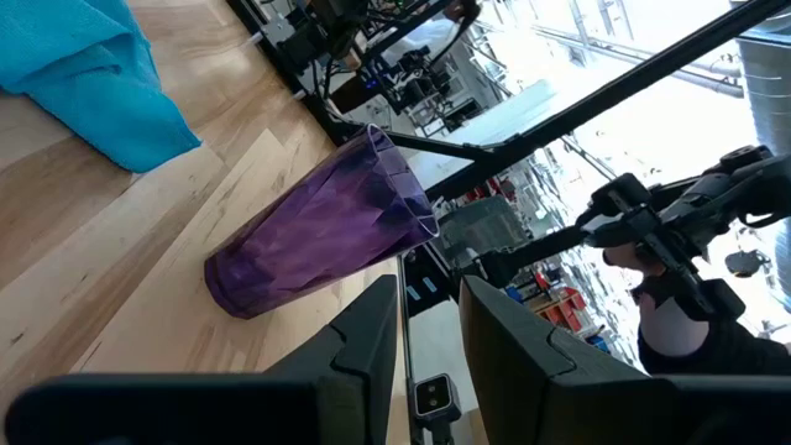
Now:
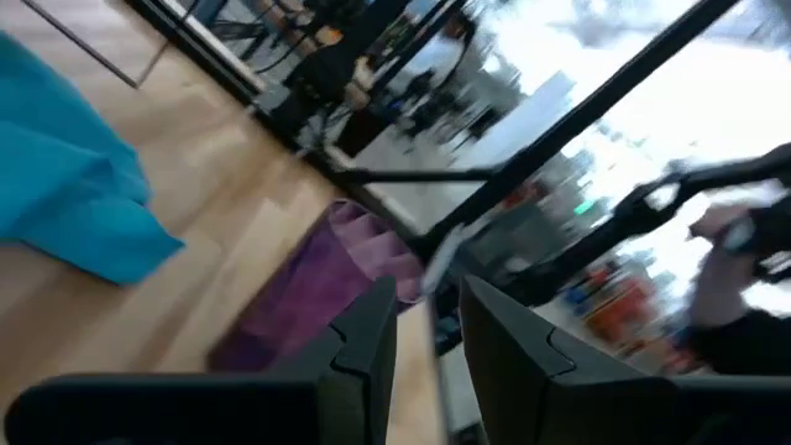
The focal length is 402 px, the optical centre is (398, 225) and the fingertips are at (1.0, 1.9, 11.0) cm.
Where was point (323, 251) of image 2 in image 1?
[344, 177]
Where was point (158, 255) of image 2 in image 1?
[173, 149]
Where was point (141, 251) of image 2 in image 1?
[157, 141]
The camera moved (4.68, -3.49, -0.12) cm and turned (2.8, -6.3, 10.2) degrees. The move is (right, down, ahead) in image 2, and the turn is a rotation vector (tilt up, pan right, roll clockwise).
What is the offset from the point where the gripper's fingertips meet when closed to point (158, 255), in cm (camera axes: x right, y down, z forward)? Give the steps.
Match in image 1: (173, 149)
Lens distortion: small
With the camera's turn undone = (173, 149) rotated by (-2.8, 6.3, -10.2) degrees = (221, 207)
Disparity in x = 221 - 158 = 63 px
Pixels from centre = 221 - 398 = -177 px
Depth = (focal length * move right - pixels from centre * move ahead) / disparity = (402 * 4.68 - (-177) * (-0.12)) / 63 = (1881.36 - 21.24) / 63 = 1860.12 / 63 = 29.5 cm
Right of the camera ≈ -17.8 cm
Down from the camera ≈ 2.2 cm
Offset = (right, down, depth) - fingertips = (-17.8, 2.2, 29.5) - (1.0, 1.9, 11.0) = (-18.8, 0.3, 18.5) cm
Between the fingers? no
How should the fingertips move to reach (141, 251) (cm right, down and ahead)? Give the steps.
Match in image 1: (157, 141)
Lens distortion: small
With the camera's turn undone = (157, 141) rotated by (-2.8, 6.3, -10.2) degrees = (206, 203)
Disparity in x = 206 - 141 = 65 px
Pixels from centre = 206 - 398 = -192 px
Depth = (focal length * move right - pixels from centre * move ahead) / disparity = (402 * 4.68 - (-192) * (-0.12)) / 65 = (1881.36 - 23.04) / 65 = 1858.32 / 65 = 28.6 cm
Right of the camera ≈ -18.5 cm
Down from the camera ≈ 1.8 cm
Offset = (right, down, depth) - fingertips = (-18.5, 1.8, 28.6) - (1.0, 1.9, 11.0) = (-19.5, -0.1, 17.6) cm
Between the fingers? no
